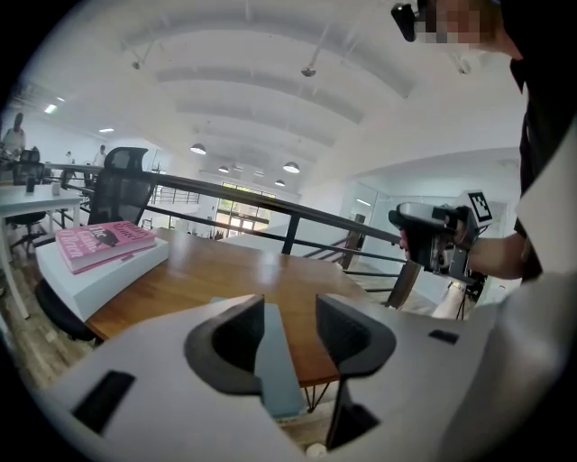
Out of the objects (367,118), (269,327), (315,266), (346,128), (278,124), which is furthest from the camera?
(278,124)

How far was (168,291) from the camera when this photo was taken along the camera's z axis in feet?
0.756

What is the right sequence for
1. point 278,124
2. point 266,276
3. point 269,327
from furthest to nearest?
point 278,124 > point 266,276 > point 269,327

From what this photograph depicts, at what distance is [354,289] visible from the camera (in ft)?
1.625

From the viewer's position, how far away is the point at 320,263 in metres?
0.710

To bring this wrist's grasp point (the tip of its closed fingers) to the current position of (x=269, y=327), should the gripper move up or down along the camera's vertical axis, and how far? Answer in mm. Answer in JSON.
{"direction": "down", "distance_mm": 128}

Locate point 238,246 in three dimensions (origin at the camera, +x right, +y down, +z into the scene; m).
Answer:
(-0.256, 0.090, 0.665)

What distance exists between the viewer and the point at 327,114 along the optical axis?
277.3 cm

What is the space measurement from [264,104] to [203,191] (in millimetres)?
3810

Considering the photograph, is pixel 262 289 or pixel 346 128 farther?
pixel 346 128

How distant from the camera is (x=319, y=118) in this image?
3.014 metres

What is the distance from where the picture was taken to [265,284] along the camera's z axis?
398 mm

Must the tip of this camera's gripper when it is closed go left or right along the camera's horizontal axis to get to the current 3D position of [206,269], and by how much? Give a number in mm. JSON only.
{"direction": "left", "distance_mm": 266}

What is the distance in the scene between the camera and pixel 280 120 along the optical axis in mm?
3433

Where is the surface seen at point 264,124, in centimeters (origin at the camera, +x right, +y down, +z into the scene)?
(-75.3, -329.1, 359.5)

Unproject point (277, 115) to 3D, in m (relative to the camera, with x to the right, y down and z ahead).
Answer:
(-0.330, -3.294, 3.230)

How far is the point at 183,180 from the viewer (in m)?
0.678

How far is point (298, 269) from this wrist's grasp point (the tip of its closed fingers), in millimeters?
488

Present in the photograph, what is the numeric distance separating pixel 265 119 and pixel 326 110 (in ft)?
6.251

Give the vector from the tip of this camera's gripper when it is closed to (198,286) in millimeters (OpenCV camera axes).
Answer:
(-236, 92, 183)

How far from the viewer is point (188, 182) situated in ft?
2.252

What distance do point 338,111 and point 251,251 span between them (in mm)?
3774

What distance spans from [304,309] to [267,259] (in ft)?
1.061

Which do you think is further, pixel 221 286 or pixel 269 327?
pixel 221 286

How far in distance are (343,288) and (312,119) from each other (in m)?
4.226

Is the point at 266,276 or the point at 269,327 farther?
the point at 266,276

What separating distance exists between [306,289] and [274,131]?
4.920m
